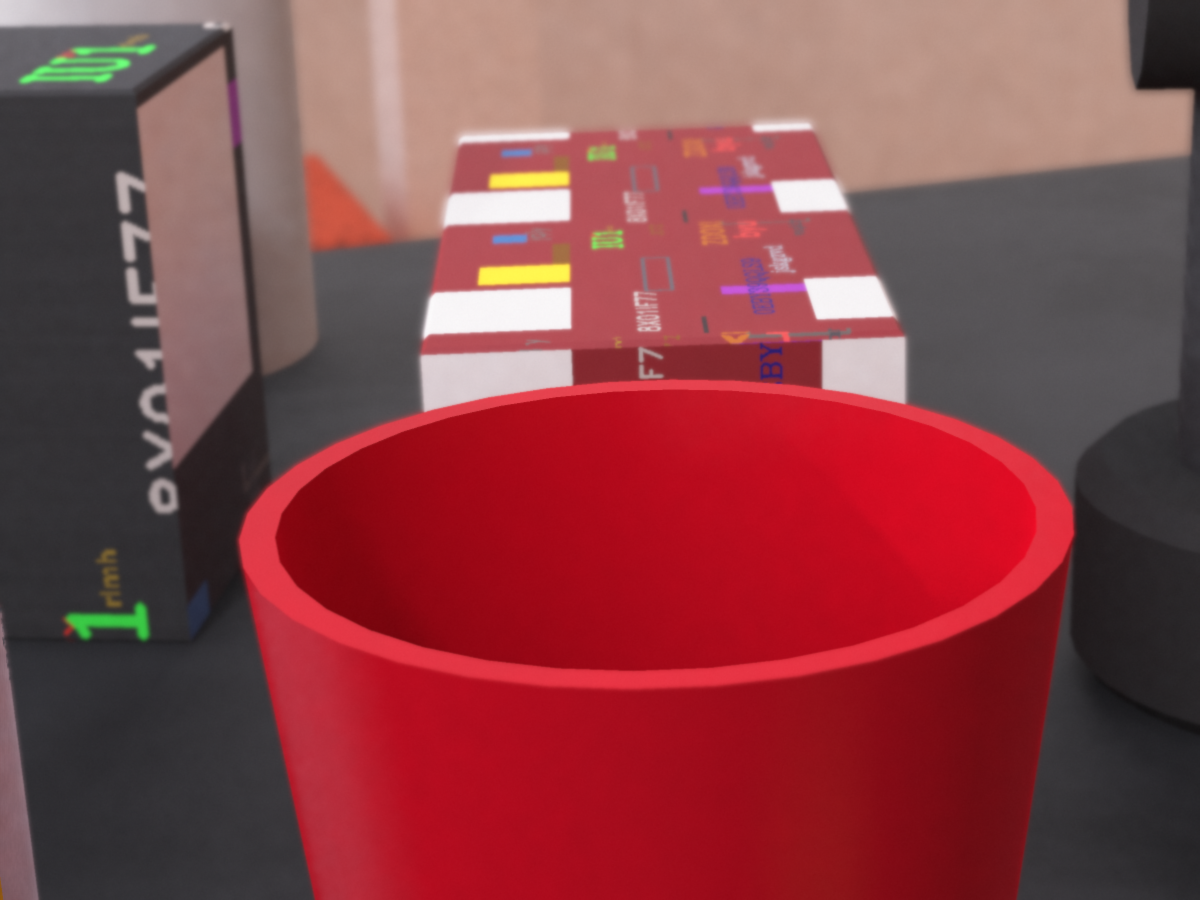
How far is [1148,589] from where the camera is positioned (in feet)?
1.194

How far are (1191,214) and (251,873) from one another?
0.550ft

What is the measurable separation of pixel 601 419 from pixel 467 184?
17.5 cm

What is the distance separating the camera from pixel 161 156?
394mm

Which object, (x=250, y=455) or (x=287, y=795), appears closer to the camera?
(x=287, y=795)

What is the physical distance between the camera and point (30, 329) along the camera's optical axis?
39.7cm

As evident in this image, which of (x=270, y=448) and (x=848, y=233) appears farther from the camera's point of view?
(x=270, y=448)

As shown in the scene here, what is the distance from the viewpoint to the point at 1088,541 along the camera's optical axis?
14.86 inches

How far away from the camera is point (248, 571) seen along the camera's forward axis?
19.9 cm

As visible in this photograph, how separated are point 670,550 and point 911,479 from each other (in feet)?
0.088

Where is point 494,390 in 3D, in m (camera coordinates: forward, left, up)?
(0.325, 0.014, 0.008)

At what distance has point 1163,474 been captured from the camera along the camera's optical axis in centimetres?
37.4

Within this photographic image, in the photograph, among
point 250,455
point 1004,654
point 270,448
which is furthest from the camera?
point 270,448

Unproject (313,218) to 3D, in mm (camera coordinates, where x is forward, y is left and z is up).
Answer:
(2395, 279, 225)

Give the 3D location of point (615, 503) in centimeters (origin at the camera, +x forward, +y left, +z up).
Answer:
(24.1, -0.2, -0.5)

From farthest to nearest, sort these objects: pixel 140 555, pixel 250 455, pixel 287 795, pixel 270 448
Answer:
pixel 270 448 → pixel 250 455 → pixel 140 555 → pixel 287 795

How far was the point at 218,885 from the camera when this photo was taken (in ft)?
1.106

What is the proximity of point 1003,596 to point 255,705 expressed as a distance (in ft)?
0.724

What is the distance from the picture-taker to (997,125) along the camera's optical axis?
3633 mm

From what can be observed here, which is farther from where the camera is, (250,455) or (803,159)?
(250,455)

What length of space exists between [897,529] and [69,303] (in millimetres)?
201

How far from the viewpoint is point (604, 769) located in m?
0.179

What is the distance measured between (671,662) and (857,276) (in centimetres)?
11.7
